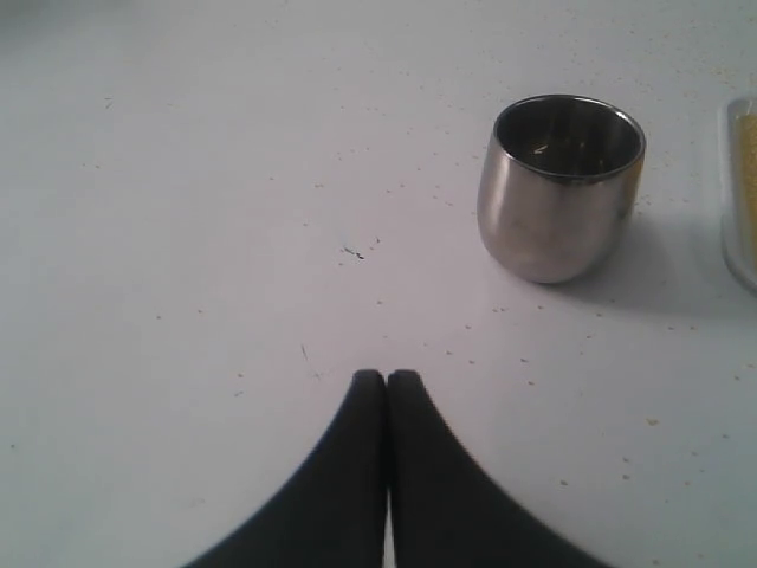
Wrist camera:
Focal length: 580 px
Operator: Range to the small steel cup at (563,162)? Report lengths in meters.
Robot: Around 0.30 meters.
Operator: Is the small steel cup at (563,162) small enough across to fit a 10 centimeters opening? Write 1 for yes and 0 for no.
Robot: 1
